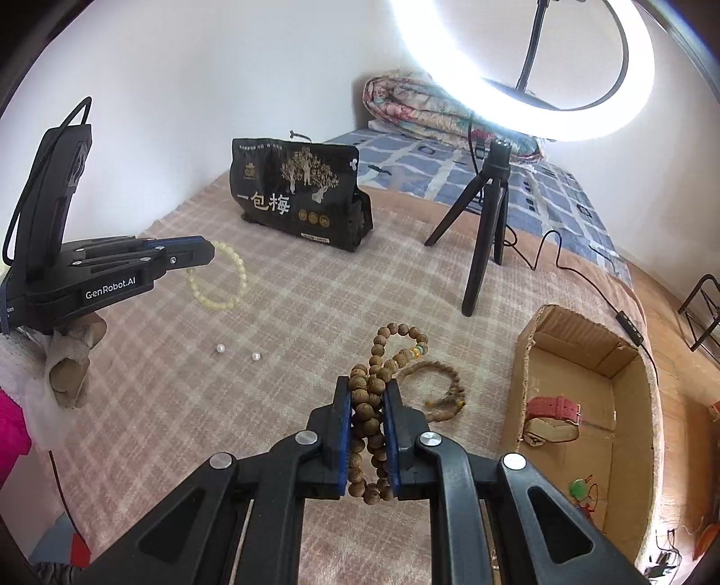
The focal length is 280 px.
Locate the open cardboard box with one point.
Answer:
(535, 341)

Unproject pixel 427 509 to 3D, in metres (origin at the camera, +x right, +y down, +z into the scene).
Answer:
(0.052, 0.154, 0.174)

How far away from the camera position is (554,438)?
0.620 feet

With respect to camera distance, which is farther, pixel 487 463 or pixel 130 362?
pixel 130 362

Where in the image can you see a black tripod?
[488, 234]

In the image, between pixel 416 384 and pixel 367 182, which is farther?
pixel 367 182

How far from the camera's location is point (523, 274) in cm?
36.7

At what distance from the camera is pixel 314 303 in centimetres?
31.2

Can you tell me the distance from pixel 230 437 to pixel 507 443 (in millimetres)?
232

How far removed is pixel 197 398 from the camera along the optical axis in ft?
0.744

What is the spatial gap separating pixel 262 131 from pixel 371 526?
2.733 ft

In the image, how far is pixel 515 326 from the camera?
301 millimetres

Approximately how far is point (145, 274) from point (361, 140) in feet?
3.150

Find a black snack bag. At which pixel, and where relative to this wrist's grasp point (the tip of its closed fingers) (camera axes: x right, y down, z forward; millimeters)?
(296, 198), offset (-93, -198, 231)

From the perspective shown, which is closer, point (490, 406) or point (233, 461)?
point (233, 461)

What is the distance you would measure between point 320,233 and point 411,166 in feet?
1.450

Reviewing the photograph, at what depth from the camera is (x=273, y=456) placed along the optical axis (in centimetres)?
6.9

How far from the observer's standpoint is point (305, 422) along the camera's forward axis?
221 mm

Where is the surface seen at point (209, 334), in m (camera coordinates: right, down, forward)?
(-0.171, 0.024, 0.276)

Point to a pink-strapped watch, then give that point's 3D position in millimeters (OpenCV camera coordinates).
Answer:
(555, 407), at (154, 75, 171)

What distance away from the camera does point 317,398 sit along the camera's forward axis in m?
0.237

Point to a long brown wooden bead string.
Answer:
(367,405)
